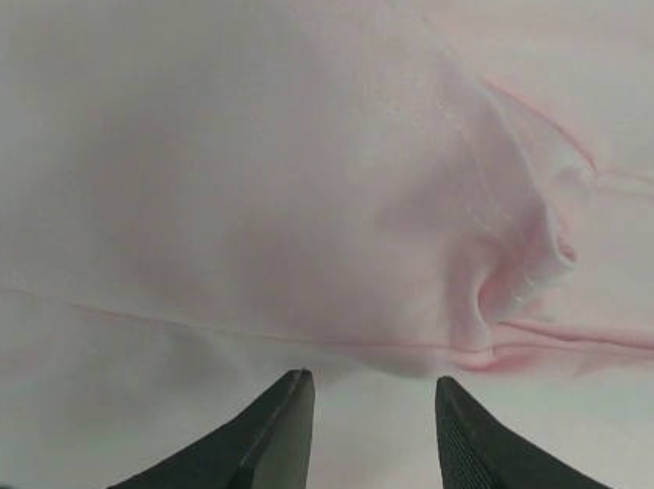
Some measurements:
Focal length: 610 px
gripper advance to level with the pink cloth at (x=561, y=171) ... 4.8 centimetres.
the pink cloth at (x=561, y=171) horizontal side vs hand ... Right.
